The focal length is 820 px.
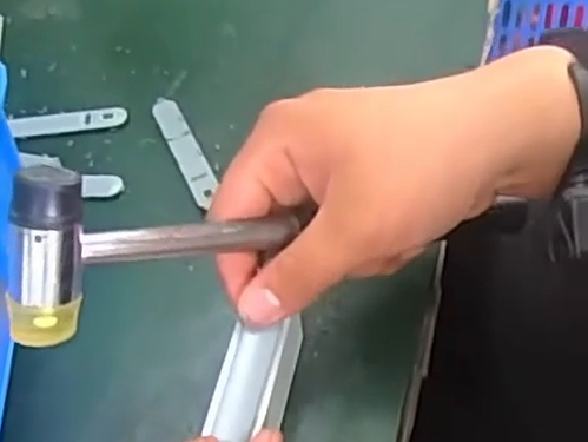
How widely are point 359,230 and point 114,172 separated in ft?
0.658

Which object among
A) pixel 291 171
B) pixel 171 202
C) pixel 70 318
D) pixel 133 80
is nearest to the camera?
pixel 70 318

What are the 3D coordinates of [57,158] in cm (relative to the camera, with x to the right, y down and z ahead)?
(-13.8, -3.6, 47.8)

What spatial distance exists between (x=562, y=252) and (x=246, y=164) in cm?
13.1

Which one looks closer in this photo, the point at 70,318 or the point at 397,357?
the point at 70,318

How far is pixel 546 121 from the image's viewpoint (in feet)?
1.036

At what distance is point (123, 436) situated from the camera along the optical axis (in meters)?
0.375

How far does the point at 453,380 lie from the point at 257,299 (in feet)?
1.000

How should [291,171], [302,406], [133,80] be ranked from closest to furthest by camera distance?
1. [291,171]
2. [302,406]
3. [133,80]

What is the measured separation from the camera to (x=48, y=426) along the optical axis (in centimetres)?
37.8

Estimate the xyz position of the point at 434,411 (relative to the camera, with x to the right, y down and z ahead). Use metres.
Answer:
(0.101, 0.137, 0.587)

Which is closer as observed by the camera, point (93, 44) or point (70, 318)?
point (70, 318)

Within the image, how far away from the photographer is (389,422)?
0.363 metres

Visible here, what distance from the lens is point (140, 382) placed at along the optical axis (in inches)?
15.20

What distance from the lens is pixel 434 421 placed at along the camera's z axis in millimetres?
584

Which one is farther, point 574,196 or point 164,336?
point 164,336

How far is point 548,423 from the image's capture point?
1.793ft

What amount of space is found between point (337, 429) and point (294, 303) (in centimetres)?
7.1

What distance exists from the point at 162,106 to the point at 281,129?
0.608ft

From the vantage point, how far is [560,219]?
0.319 m

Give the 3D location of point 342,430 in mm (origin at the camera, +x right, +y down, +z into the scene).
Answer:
(21, 92, 362)

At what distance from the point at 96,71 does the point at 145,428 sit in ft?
0.803

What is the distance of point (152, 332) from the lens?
397 mm
